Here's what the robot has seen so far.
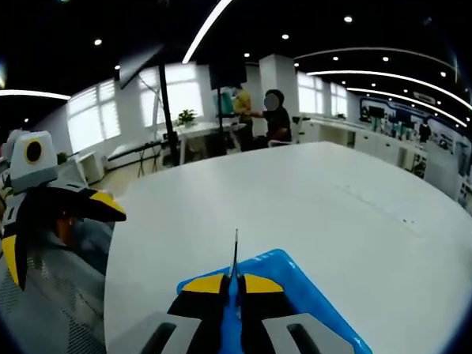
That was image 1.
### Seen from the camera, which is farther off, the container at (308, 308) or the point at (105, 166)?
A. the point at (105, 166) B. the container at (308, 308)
A

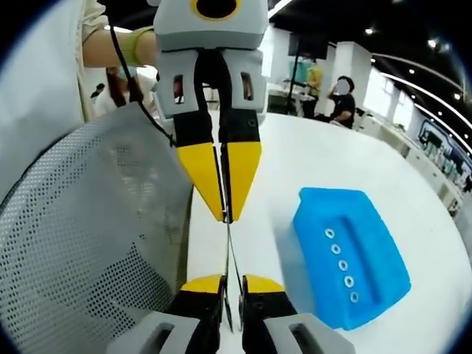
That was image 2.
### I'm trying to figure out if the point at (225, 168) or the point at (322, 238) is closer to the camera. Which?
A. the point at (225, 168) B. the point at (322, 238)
A

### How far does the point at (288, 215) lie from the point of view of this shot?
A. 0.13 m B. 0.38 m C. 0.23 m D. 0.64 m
C

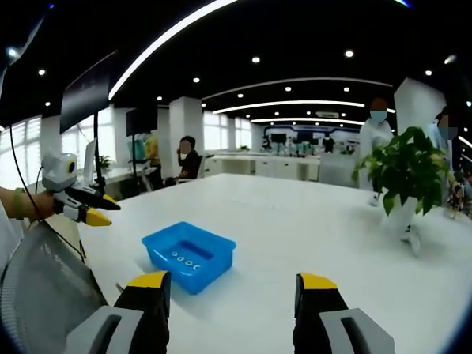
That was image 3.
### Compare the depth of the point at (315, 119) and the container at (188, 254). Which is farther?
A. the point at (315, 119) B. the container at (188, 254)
A

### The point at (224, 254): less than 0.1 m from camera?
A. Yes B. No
B

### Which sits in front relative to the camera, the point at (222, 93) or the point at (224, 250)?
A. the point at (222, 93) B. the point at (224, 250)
B

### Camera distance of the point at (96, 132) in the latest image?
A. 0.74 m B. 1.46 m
A

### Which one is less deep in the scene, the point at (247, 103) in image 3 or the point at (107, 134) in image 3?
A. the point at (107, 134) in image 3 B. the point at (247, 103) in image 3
A

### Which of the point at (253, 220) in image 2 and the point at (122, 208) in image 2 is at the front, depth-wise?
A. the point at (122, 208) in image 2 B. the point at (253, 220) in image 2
A

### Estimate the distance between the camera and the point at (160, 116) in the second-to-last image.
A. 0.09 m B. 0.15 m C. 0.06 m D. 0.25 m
A

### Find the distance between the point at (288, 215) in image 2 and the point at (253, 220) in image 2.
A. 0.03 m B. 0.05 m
B

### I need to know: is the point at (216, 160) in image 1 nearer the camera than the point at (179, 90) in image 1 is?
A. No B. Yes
B

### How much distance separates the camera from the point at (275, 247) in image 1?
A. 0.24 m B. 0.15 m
A

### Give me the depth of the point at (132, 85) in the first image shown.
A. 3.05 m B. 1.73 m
A

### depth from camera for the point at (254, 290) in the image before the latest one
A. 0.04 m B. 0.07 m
B

